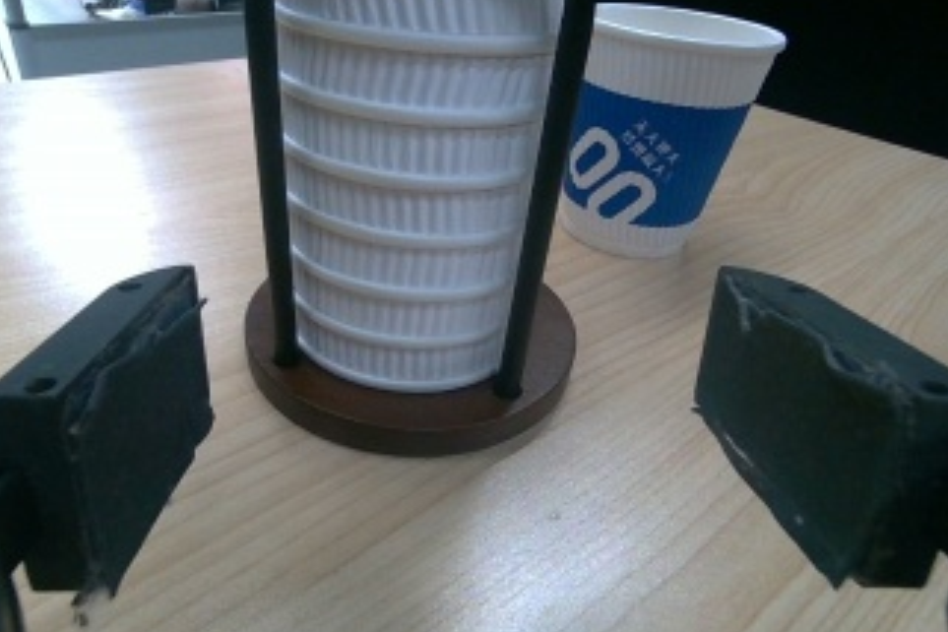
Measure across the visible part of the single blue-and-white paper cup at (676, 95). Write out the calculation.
Physical size ≈ 10.9 cm
Opposite edges: (647, 254), (693, 10)
Size in pixels = √((693 - 647)² + (254 - 10)²) = 248 px
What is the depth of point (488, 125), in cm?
14.0
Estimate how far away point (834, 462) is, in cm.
7.4
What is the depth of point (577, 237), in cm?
29.0
